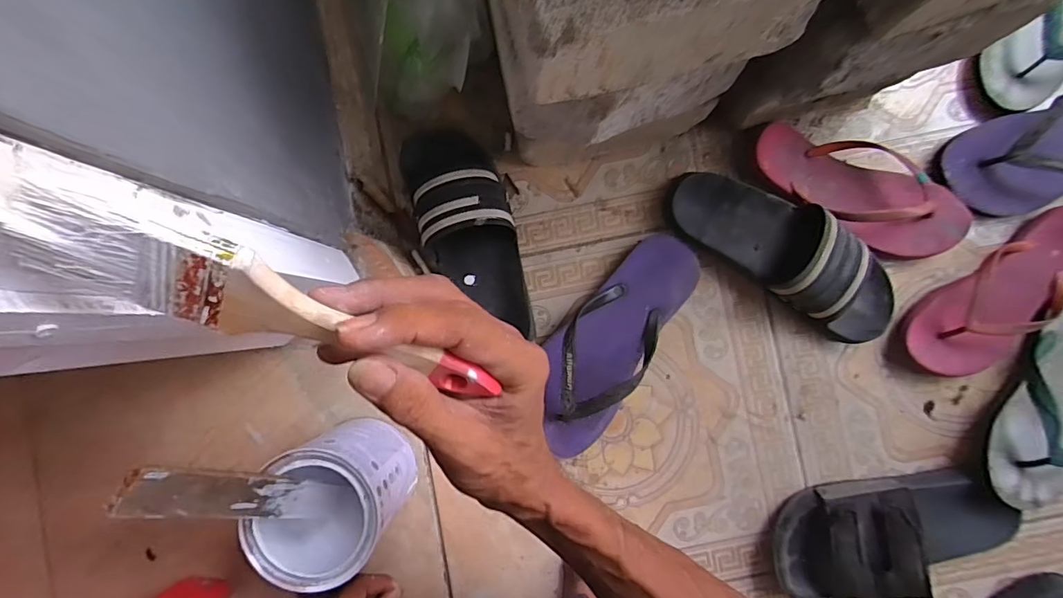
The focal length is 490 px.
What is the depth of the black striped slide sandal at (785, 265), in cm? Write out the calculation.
Edge pixels: (677, 177), (888, 326)
Real span ≈ 27.5 cm
Apparent span = √((888 − 677)² + (326 − 177)²) = 258 px
Distance = focal length × real span / apparent span = 490 × 27.5 / 258 = 52.2 cm
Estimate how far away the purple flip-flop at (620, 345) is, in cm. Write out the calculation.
Edge pixels: (687, 246), (546, 438)
Real span ≈ 25.7 cm
Apparent span = √((687 − 546)² + (438 − 246)²) = 238 px
Distance = focal length × real span / apparent span = 490 × 25.7 / 238 = 52.9 cm
